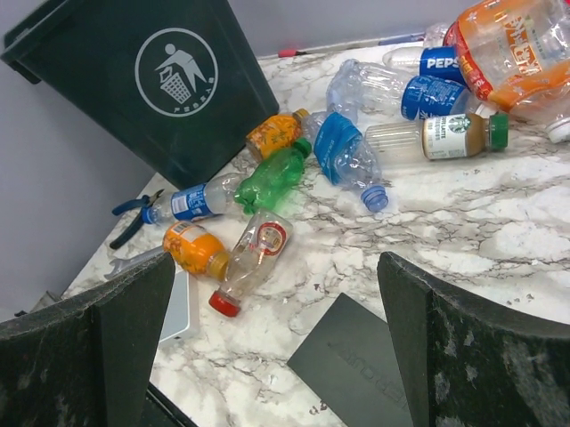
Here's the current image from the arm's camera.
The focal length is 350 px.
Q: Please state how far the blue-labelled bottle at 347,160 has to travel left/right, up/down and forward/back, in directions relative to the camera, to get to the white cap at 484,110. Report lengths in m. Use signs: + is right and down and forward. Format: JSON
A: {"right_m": 0.165, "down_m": -0.057, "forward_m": -0.044}
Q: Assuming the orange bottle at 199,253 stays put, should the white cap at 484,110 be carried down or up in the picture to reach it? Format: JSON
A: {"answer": "down"}
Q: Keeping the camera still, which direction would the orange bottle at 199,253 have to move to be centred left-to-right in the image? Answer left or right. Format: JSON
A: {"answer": "right"}
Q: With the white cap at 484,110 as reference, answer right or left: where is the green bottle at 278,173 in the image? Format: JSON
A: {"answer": "left"}
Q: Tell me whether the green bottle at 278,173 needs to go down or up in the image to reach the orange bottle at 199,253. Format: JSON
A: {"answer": "down"}
